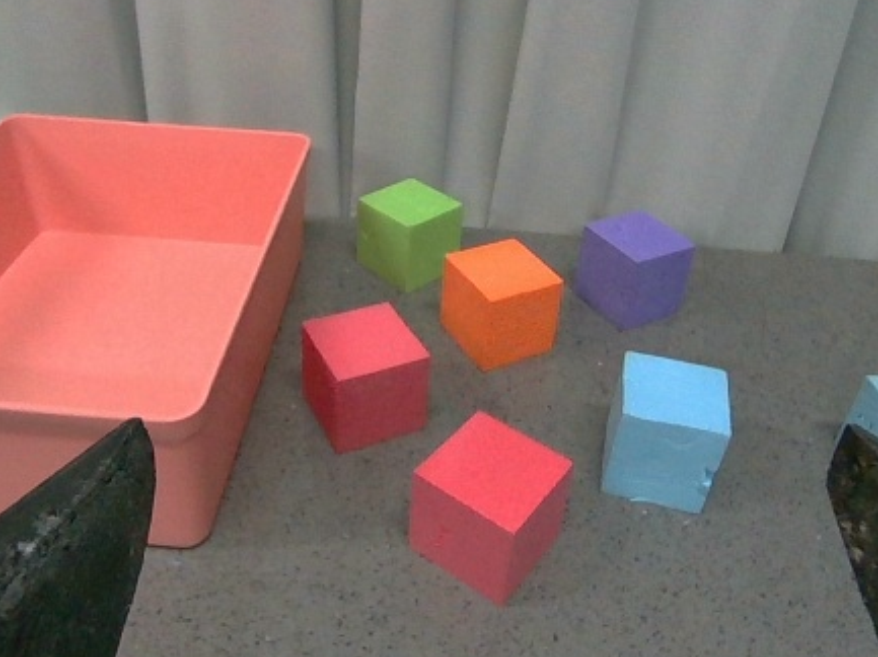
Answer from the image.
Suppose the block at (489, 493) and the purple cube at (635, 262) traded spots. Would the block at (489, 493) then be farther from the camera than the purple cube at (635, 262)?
yes

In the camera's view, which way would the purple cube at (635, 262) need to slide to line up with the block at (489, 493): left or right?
left

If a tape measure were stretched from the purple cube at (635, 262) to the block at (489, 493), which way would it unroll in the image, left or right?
left

